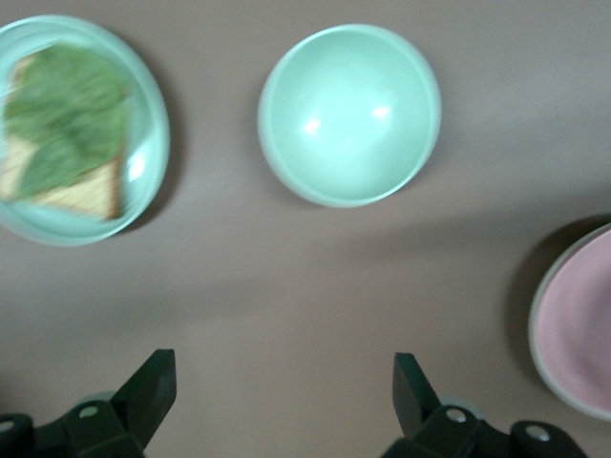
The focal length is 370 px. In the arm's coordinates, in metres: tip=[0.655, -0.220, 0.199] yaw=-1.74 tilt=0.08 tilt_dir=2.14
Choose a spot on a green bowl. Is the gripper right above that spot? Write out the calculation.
Green bowl: at (349, 114)
Spot straight below the gripper: (310, 266)
Offset right in the picture ≈ 0.039 m
Offset up in the picture ≈ 0.141 m
Picture right, in the arm's axes = (cos(yaw), sin(yaw)) = (cos(-1.74), sin(-1.74)) = (-0.168, -0.986)
Picture up, in the arm's axes = (-sin(yaw), cos(yaw)) = (0.986, -0.168)
Move = offset right · picture right + offset up · picture up = 0.039 · (-0.168, -0.986) + 0.141 · (0.986, -0.168) = (0.132, -0.062) m
Target = tip + move = (0.655, -0.220) + (0.132, -0.062) = (0.787, -0.282) m
Distance to move = √(0.132² + (-0.062)²) = 0.146 m
Lined up (within 0.02 m)? 0.146 ≥ 0.02, so no
